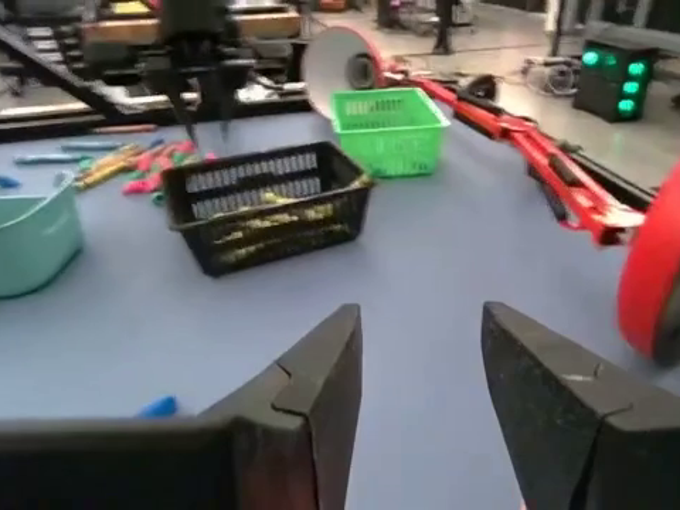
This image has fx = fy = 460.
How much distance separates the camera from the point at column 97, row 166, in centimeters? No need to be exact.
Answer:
54 centimetres
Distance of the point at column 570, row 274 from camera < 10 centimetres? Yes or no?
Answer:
no
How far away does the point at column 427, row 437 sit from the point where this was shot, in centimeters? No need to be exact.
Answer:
23 centimetres
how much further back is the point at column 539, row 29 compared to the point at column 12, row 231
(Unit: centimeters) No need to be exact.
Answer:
431 centimetres
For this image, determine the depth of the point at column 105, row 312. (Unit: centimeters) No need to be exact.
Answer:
33 centimetres
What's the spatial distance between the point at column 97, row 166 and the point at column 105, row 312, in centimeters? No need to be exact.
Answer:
28 centimetres
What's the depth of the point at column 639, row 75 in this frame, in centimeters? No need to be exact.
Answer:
309 centimetres
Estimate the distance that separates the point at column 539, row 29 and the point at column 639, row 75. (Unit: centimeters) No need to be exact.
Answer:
188 centimetres
